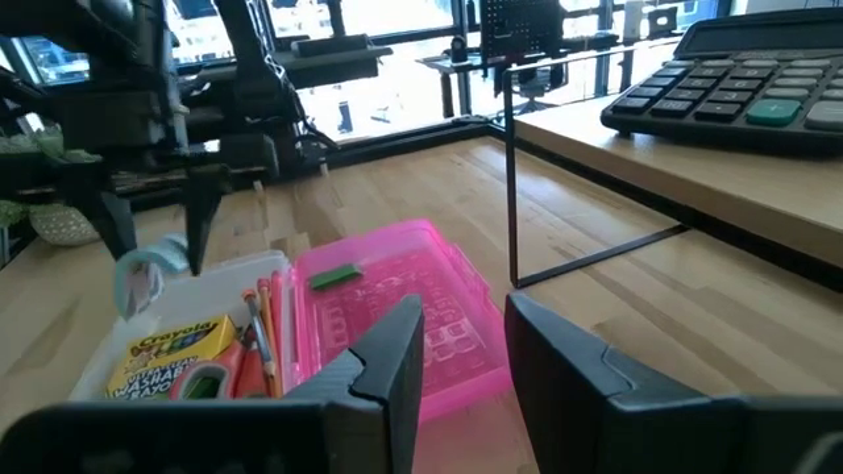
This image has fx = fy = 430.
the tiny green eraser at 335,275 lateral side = left
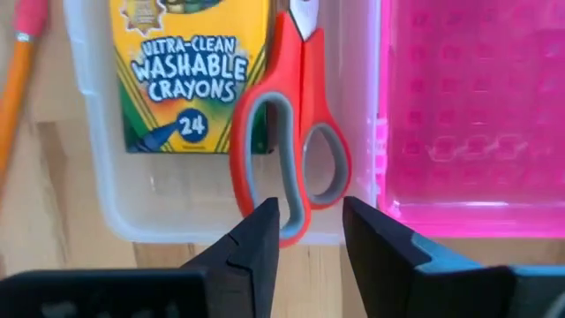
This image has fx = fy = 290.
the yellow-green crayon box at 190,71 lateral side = left
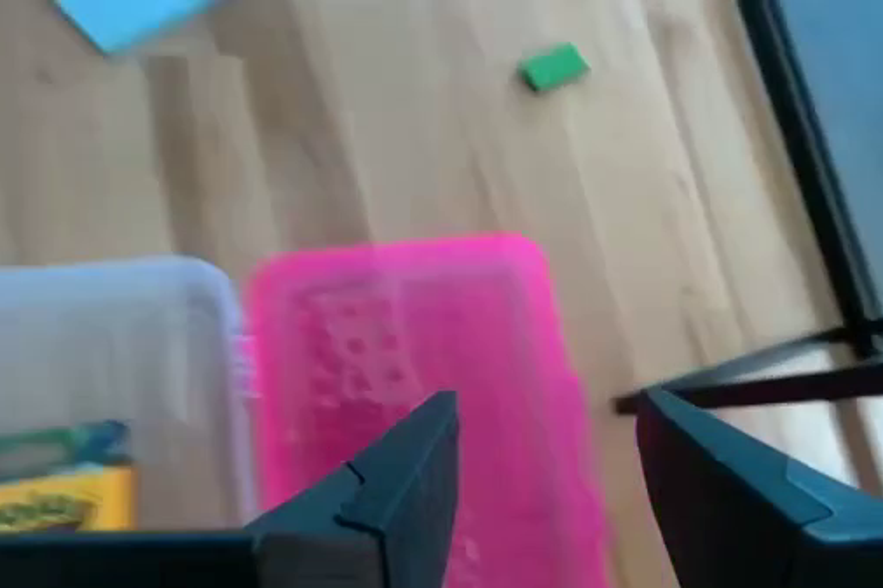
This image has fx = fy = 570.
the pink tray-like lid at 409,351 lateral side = left
